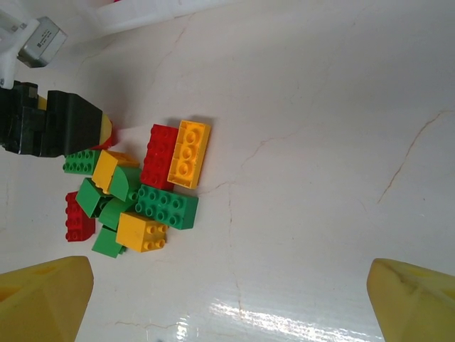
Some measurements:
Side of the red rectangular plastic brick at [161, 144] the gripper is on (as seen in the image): right
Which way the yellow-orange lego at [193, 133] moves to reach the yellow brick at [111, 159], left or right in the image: left.
